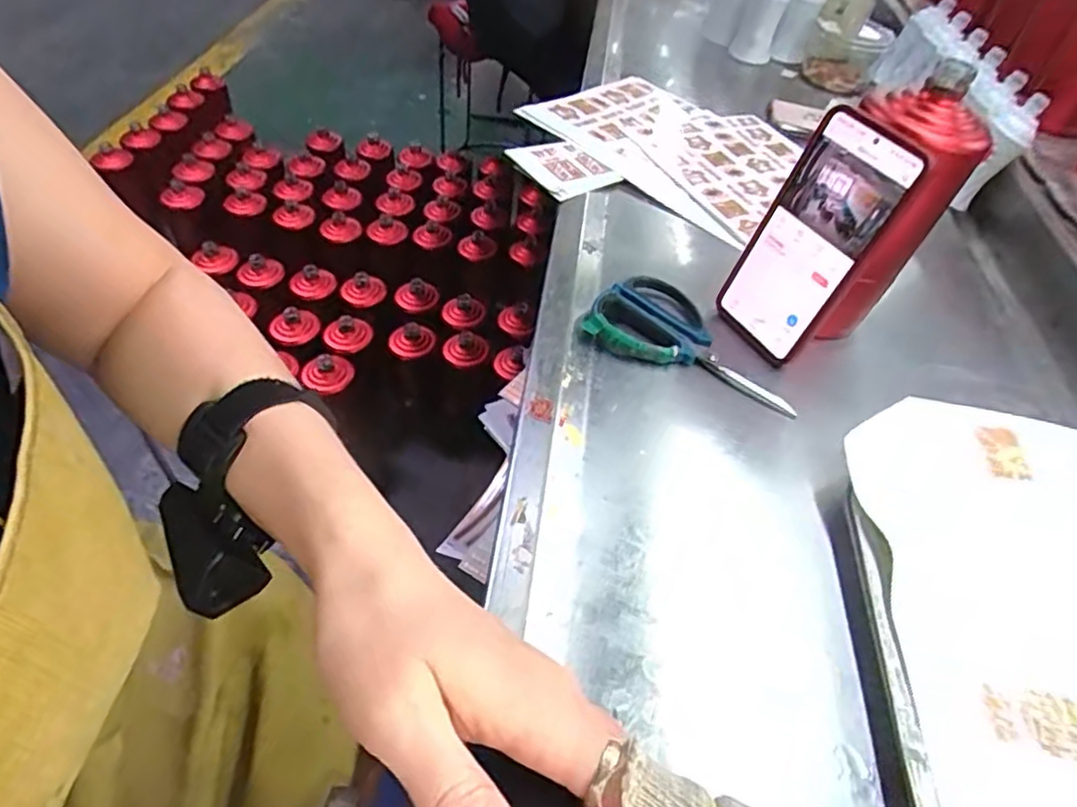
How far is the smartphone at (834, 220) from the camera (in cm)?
45.7
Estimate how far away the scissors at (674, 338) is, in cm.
48.6
